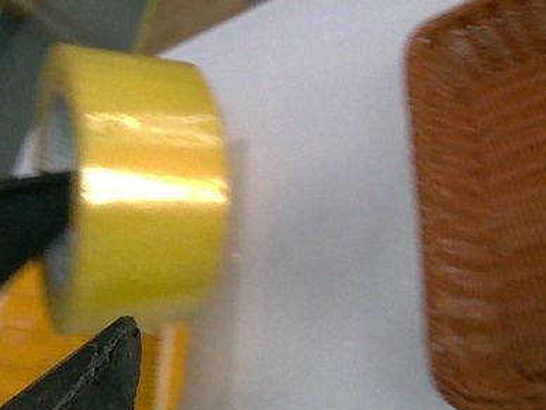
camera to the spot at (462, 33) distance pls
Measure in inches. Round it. That's 19 inches.
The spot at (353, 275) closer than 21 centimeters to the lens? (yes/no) No.
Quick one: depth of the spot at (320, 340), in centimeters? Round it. The depth is 52 centimeters.
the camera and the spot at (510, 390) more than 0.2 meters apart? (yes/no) Yes.
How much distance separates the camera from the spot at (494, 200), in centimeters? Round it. I'd estimate 43 centimeters.
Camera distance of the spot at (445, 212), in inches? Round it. Approximately 16 inches.
